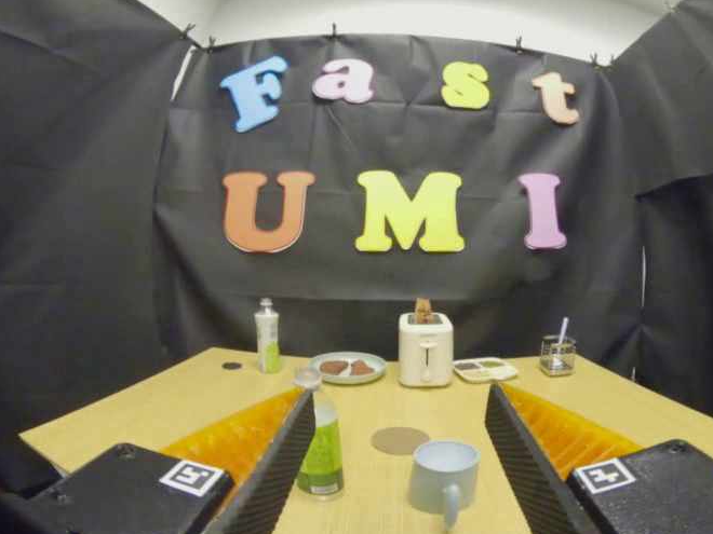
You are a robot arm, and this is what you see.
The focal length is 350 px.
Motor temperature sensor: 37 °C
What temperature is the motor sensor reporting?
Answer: The motor sensor is reporting 37 °C.
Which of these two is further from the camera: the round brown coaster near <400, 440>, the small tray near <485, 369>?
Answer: small tray
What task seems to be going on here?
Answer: The open gripper seems to be getting ready to handle something on a table set with breakfast items, perhaps the mug or the nearby bottle.
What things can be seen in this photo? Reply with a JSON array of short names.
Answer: ["table", "mug", "bottle with green label", "bottle with white and green label", "plate of food", "toaster", "divided dish", "wire basket", "round mats", "gripper jaws", "square markers", "colourful letters", "black backdrop"]
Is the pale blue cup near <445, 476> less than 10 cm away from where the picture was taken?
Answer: No
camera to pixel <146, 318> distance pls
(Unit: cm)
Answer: 99.7
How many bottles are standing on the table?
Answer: There are two bottles on the table.
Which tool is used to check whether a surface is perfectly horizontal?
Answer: A spirit level
